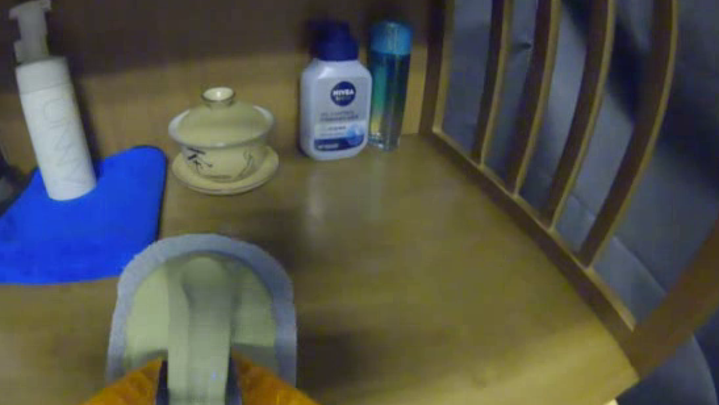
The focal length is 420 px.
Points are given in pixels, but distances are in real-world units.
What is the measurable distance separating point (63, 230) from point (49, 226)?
0.015 m

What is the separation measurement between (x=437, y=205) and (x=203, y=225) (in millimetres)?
182

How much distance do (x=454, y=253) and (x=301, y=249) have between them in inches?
4.20

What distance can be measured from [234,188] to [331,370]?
0.572 ft

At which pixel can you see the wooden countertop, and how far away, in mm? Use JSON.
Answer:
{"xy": [465, 307], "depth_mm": 248}

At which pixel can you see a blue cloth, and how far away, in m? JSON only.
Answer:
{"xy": [78, 221], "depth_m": 0.237}

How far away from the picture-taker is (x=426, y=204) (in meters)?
0.338

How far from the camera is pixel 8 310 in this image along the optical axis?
182 mm

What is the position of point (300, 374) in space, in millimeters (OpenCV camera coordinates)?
(-23, 97, 195)

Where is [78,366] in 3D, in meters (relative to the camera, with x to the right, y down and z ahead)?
(-0.136, 0.102, 0.168)

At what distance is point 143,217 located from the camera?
258 millimetres

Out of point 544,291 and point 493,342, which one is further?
point 544,291

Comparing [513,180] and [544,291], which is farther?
[513,180]

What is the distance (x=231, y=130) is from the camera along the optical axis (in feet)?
0.941

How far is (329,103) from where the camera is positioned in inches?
13.46

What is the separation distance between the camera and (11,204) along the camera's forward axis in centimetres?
24.2

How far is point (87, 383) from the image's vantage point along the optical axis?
16.1cm

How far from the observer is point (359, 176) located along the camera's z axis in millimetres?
364

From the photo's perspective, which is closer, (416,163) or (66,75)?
(66,75)
